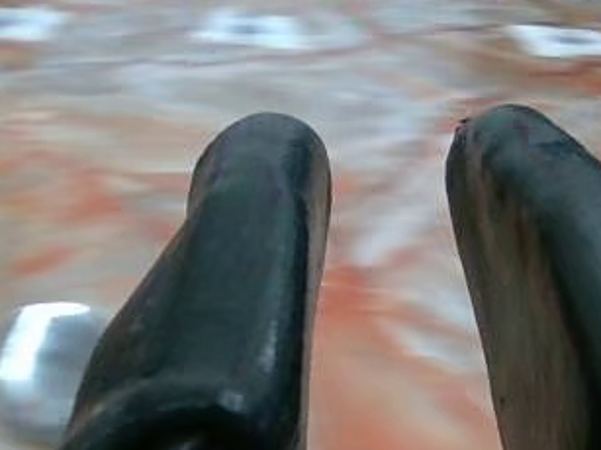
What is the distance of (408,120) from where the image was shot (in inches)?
19.54

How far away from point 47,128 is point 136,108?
58 mm

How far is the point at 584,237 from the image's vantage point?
66 millimetres

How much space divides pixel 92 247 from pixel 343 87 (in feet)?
0.845

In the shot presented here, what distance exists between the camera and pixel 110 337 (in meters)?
0.070

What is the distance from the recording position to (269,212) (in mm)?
72

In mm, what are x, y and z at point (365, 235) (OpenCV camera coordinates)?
(29, 6, 358)

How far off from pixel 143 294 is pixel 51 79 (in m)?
0.549

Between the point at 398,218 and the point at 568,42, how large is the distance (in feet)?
1.391

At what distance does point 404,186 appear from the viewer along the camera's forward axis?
0.406m

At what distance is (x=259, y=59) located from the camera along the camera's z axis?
627 mm

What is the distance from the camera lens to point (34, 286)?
1.078 feet

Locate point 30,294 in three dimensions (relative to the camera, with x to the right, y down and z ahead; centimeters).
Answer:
(-10.8, 2.8, 32.4)

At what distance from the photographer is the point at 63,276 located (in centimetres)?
33.6

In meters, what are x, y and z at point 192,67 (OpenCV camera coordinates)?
(-0.080, -0.117, 0.604)

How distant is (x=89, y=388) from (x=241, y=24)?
2.326 ft

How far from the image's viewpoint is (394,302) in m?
0.308
